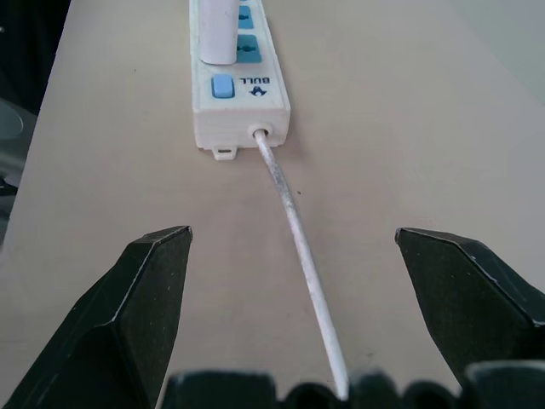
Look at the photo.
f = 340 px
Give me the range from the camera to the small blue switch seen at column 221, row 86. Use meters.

about 0.186 m

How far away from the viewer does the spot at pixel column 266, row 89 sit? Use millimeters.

about 195 mm

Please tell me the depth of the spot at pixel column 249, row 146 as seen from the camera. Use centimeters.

about 20.2 cm

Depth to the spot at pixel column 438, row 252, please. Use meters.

about 0.082 m

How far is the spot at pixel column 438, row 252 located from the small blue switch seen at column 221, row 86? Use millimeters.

about 146 mm

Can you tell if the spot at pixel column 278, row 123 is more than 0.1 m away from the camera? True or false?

true

